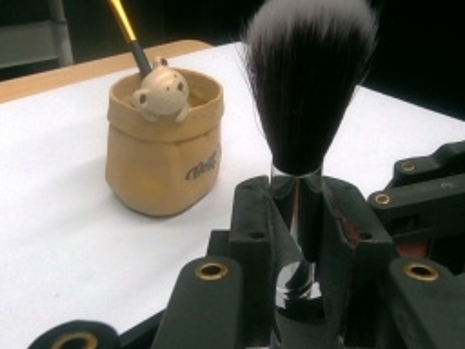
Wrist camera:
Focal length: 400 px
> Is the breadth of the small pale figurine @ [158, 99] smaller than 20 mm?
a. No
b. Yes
a.
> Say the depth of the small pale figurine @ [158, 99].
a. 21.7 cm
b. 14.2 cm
a.
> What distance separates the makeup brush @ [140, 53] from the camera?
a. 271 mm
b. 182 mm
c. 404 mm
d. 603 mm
a.
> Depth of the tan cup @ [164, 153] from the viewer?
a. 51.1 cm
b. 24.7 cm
b.
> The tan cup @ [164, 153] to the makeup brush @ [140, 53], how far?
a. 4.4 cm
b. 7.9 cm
b.
